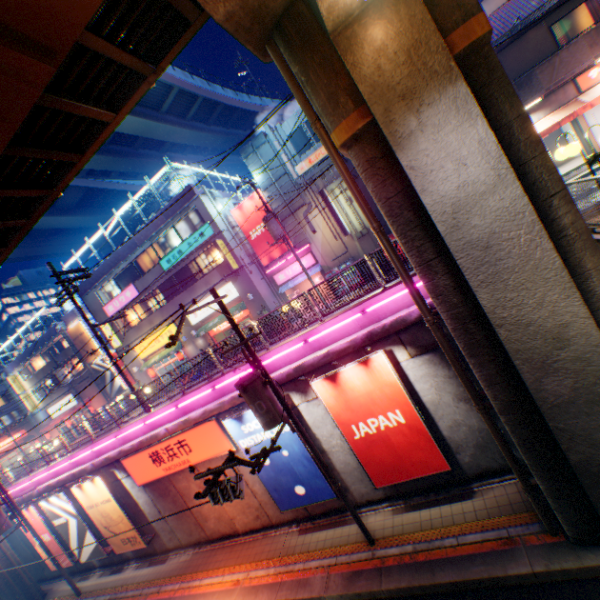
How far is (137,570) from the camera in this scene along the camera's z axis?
16244 mm

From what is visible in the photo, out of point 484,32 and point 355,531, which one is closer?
point 484,32

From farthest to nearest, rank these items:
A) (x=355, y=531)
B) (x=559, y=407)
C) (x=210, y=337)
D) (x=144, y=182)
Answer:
(x=144, y=182)
(x=210, y=337)
(x=355, y=531)
(x=559, y=407)

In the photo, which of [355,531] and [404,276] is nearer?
[404,276]

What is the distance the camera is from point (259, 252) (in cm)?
2380

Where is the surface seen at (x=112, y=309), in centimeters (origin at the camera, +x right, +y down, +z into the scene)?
(-1691, 83, 2750)

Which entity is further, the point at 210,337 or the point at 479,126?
the point at 210,337

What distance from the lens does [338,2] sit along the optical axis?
5.13 m

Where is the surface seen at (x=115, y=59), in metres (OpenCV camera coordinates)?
(-4.22, -5.51, 7.02)

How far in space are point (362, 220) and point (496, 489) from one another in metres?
16.4

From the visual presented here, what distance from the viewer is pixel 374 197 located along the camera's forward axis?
675 centimetres

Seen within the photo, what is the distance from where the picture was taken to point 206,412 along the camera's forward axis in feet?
41.1

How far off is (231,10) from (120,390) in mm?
37530

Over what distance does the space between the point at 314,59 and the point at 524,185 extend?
15.9 ft

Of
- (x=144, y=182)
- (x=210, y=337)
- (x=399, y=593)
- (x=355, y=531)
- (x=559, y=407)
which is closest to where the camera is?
(x=559, y=407)

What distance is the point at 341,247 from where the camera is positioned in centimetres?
2206

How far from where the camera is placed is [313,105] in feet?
21.8

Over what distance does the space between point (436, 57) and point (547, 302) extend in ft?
16.2

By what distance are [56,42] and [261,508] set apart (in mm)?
15755

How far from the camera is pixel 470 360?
275 inches

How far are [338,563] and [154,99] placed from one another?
123ft

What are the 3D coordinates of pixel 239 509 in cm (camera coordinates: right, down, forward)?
(-273, 943, 1367)

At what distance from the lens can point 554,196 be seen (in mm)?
5730
